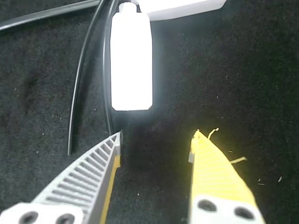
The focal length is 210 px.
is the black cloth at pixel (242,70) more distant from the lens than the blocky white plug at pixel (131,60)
Yep
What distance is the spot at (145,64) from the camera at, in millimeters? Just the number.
108
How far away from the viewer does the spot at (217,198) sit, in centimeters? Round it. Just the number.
8
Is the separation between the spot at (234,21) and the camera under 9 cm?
Nope
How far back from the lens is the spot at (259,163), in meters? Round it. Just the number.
0.14
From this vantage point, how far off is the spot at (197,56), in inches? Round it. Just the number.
5
